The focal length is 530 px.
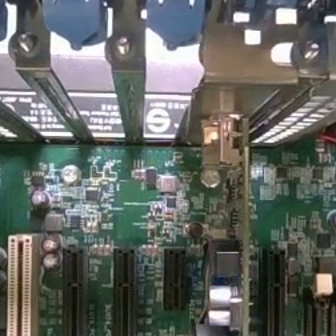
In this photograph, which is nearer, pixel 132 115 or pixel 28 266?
pixel 132 115

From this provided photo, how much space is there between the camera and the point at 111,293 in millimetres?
216

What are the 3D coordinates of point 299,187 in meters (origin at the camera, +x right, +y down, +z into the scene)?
(0.057, 0.009, 0.226)

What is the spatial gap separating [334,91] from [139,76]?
4.6cm

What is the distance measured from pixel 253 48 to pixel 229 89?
14mm

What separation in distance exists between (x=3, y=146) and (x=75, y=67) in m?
0.113

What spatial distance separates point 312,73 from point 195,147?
0.363 ft

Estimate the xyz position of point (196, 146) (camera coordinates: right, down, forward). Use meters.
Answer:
(0.012, -0.009, 0.225)

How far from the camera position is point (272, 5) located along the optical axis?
0.370ft

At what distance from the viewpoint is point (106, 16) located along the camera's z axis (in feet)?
0.356

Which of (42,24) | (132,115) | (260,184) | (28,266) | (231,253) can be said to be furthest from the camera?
(260,184)

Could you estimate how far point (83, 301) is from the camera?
0.213 metres

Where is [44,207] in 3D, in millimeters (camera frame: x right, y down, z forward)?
(-51, 17, 219)

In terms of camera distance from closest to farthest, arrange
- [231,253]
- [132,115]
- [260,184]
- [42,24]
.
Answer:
[42,24] < [231,253] < [132,115] < [260,184]

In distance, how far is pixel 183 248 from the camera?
217 mm

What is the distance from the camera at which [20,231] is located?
217 mm

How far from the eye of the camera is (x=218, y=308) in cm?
14.1

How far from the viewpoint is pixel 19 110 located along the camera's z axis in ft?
0.523

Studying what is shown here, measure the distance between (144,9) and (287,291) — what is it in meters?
0.150

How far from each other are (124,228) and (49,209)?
0.032 m

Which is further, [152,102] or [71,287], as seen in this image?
[71,287]

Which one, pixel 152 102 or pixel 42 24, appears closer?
pixel 42 24

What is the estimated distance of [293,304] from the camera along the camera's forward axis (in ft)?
0.719
